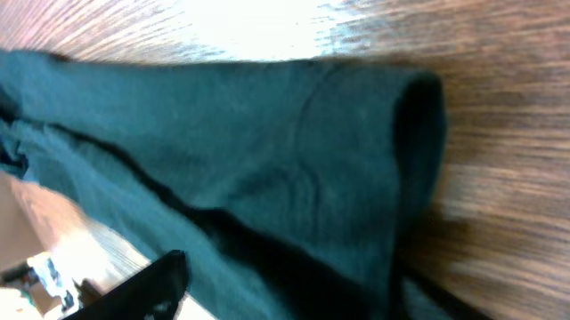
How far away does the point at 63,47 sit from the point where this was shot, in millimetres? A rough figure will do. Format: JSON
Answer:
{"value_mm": 187}
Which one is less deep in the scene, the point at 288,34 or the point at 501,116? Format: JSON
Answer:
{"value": "point at 501,116"}
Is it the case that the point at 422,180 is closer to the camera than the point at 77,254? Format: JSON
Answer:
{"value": true}
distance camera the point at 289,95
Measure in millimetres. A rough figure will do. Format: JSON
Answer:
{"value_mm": 86}
